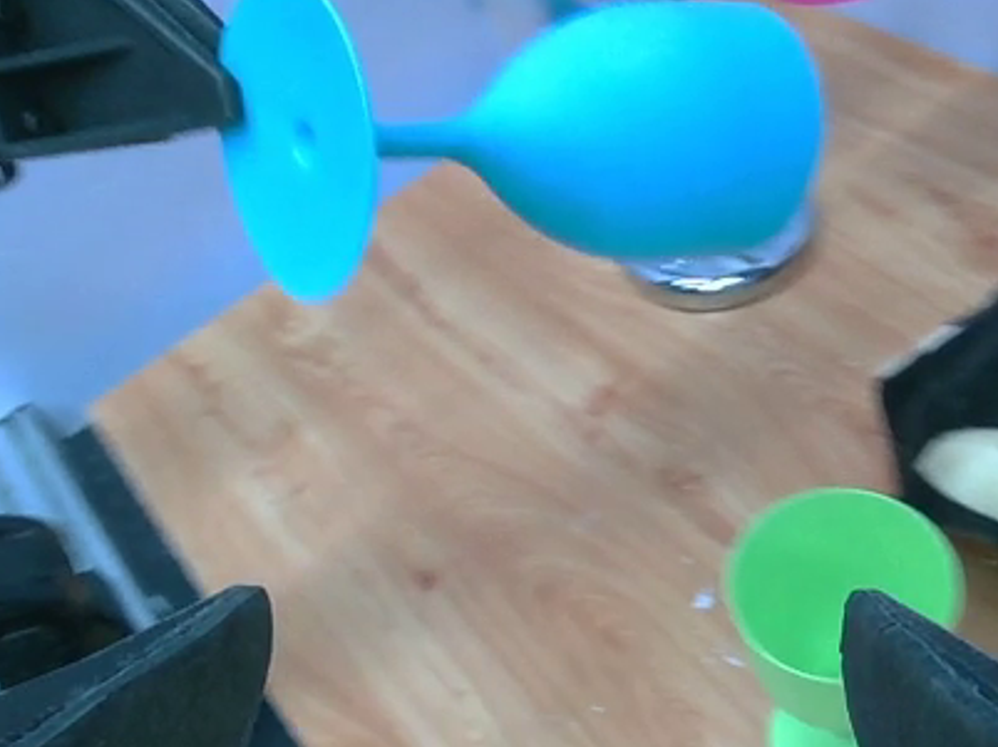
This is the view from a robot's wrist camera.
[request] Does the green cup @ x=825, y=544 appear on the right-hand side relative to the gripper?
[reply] yes
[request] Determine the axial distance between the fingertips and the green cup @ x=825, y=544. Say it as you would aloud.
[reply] sixteen centimetres
